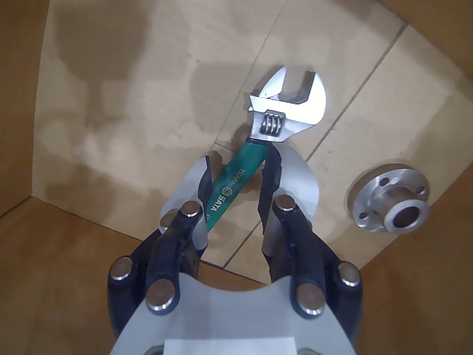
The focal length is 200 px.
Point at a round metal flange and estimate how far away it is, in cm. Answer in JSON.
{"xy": [390, 201], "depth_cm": 12.3}
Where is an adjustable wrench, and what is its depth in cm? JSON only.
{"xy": [286, 107], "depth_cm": 11.0}
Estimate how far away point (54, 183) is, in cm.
14.2
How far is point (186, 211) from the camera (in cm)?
8.5
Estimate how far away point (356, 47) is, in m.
0.099
